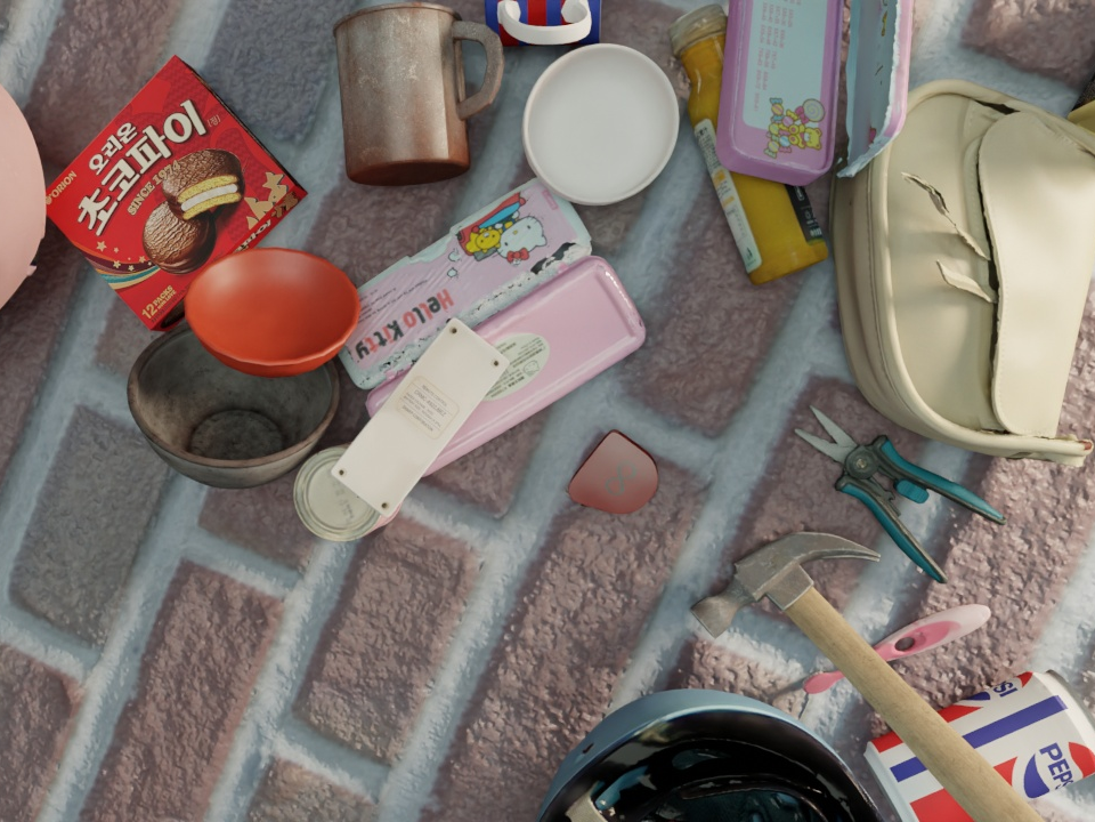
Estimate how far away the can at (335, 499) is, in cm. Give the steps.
Edges: (306, 459), (362, 537)
True span ≈ 6.9 cm
Apparent span = √((362 - 306)² + (537 - 459)²) = 96 px
Focal length ≈ 1050 px
Depth = focal length · true span / apparent span = 1050 · 6.9 / 96 = 75.5 cm
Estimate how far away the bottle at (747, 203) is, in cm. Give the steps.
Edges: (692, 10), (793, 273)
True span ≈ 19.0 cm
Apparent span = √((793 - 692)² + (273 - 10)²) = 282 px
Depth = focal length · true span / apparent span = 1050 · 19.0 / 282 = 70.7 cm
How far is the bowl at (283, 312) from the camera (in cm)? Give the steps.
Edges: (184, 312), (360, 312)
True span ≈ 12.5 cm
Apparent span = 360 - 184 = 176 px
Depth = focal length · true span / apparent span = 1050 · 12.5 / 176 = 74.6 cm
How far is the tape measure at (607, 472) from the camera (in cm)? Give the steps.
Edges: (633, 440), (584, 506)
True span ≈ 5.8 cm
Apparent span = √((633 - 584)² + (506 - 440)²) = 82 px
Depth = focal length · true span / apparent span = 1050 · 5.8 / 82 = 74.3 cm
